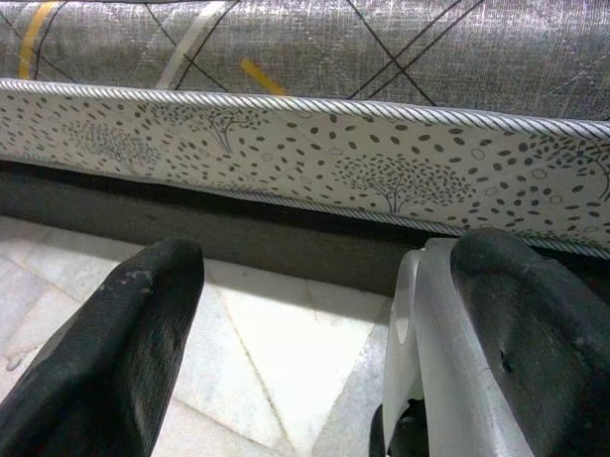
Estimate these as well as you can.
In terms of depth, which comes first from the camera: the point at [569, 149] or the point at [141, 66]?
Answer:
point at [569, 149]
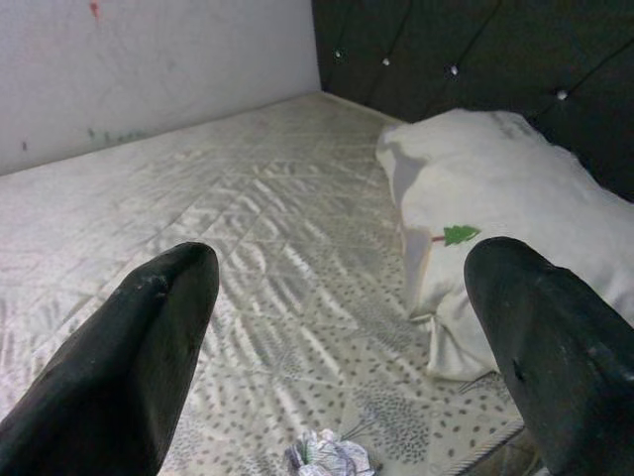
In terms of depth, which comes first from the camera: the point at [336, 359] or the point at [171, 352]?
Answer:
point at [171, 352]
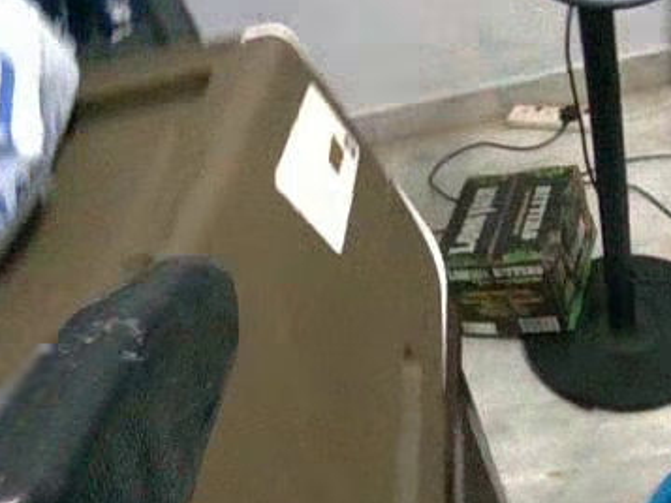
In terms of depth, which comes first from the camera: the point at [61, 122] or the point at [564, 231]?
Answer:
point at [61, 122]
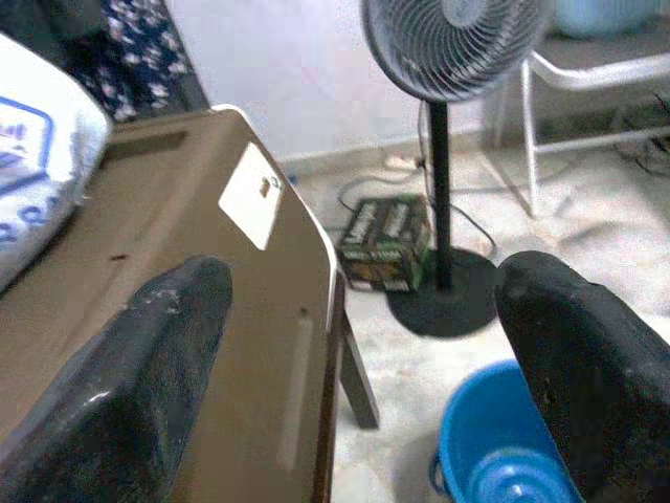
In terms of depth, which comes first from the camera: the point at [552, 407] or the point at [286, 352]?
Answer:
point at [552, 407]
